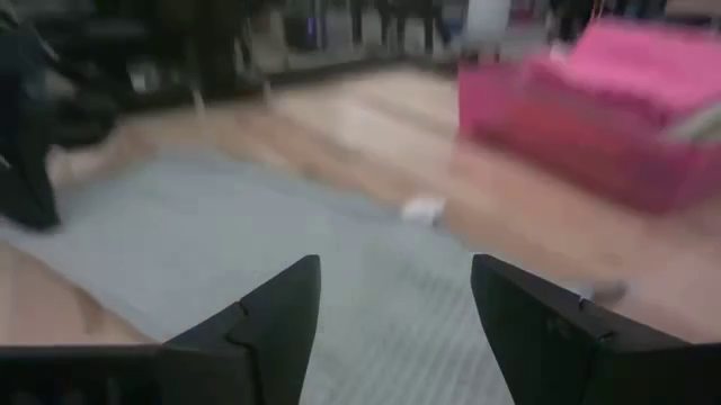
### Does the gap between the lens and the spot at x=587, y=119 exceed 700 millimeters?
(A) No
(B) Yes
A

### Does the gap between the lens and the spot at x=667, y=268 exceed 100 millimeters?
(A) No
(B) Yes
B

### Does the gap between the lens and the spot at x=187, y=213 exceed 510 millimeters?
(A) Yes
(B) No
B

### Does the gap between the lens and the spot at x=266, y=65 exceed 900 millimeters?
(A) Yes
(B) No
B

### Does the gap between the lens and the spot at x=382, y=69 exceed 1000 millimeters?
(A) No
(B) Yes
A

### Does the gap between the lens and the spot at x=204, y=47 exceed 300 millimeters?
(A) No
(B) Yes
B

